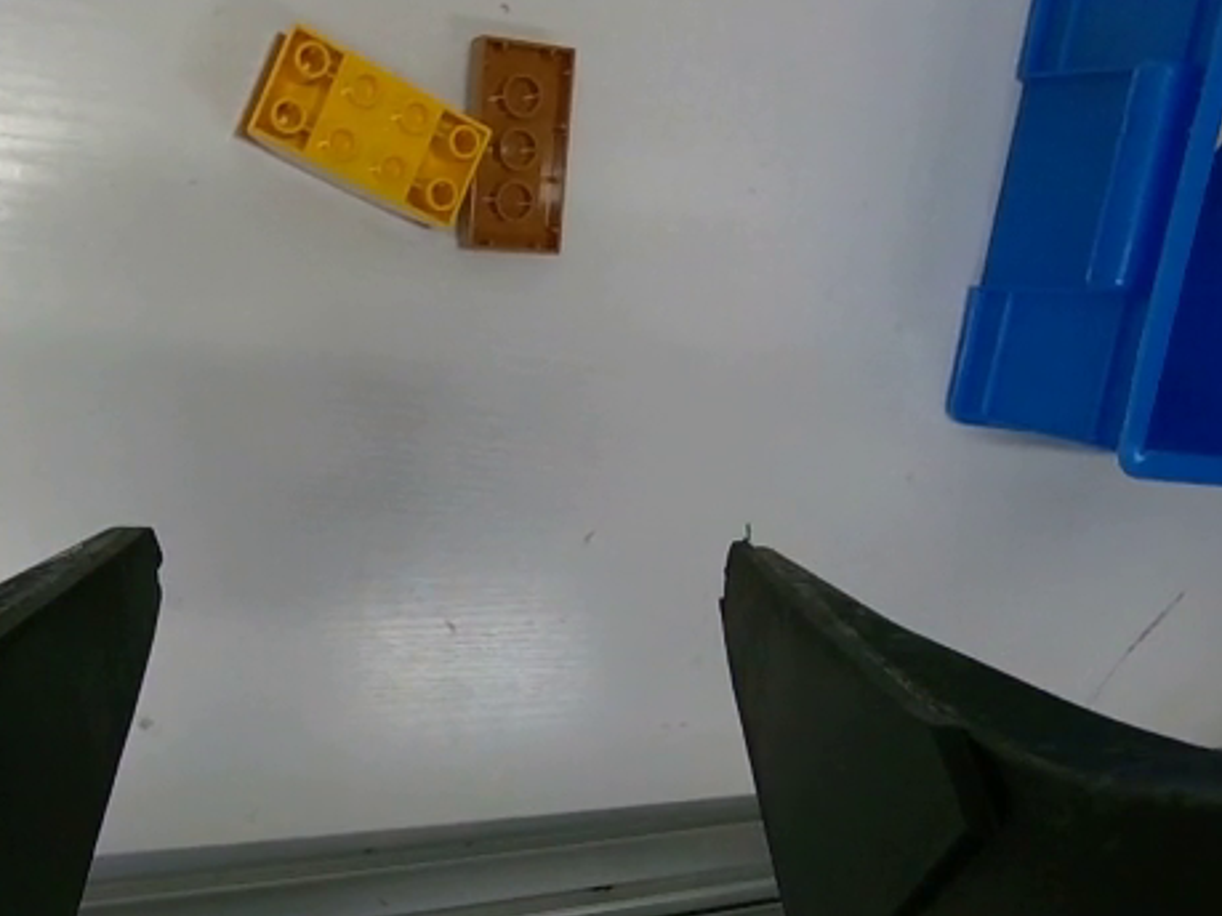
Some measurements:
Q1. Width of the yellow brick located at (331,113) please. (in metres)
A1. 0.033 metres

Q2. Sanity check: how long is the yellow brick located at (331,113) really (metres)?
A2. 0.063 metres

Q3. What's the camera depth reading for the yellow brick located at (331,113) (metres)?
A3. 0.283 metres

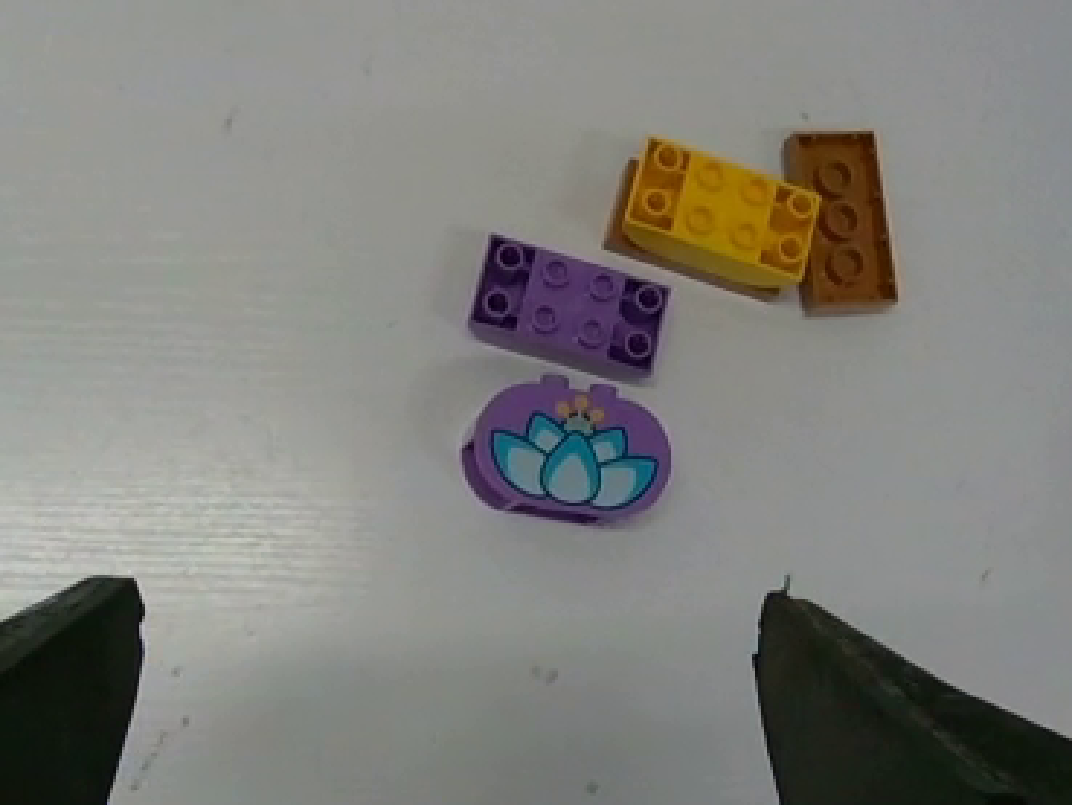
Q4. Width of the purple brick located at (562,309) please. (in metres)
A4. 0.035 metres

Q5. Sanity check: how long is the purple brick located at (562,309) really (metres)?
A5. 0.062 metres

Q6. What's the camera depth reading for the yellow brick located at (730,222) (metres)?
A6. 0.374 metres

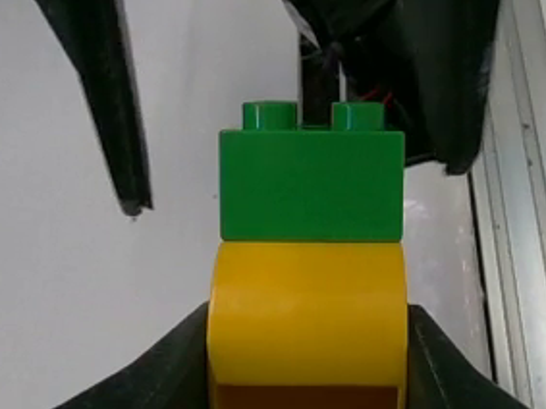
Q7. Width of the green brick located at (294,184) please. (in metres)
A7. 0.019 metres

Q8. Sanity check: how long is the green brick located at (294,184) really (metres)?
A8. 0.032 metres

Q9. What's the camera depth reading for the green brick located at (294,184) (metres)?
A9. 0.132 metres

